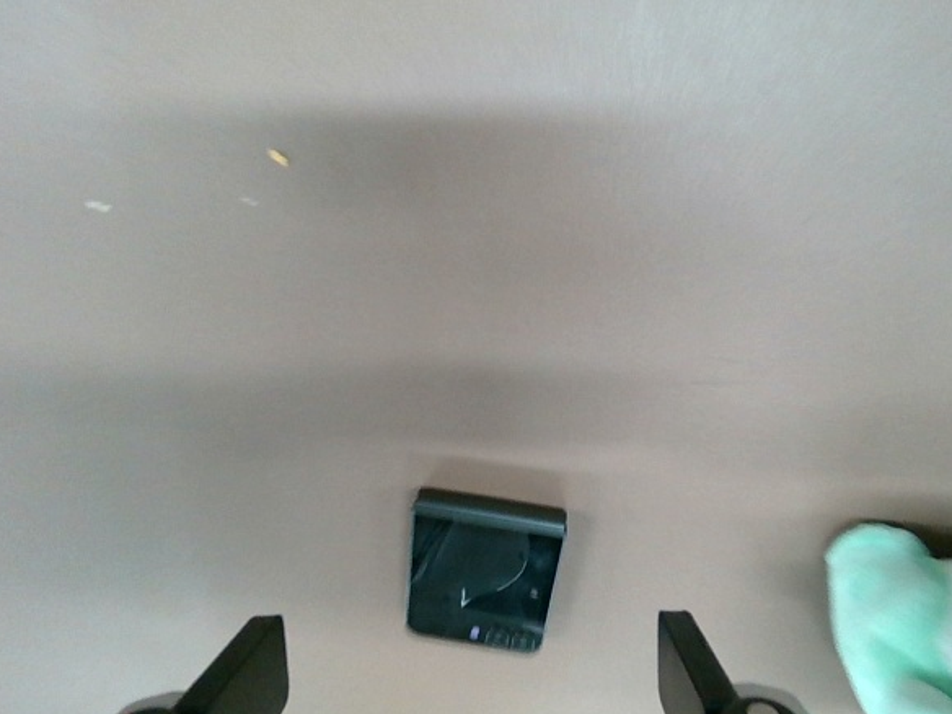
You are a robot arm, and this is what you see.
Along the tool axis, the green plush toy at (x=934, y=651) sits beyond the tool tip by 2 inches.
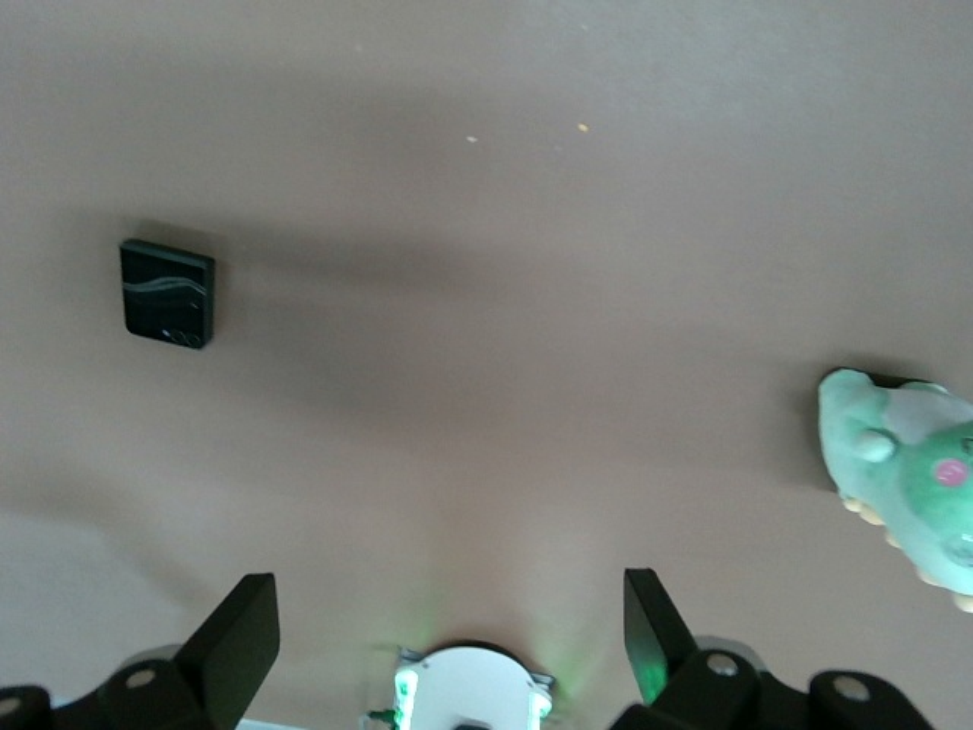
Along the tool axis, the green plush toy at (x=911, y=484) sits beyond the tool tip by 9 inches.
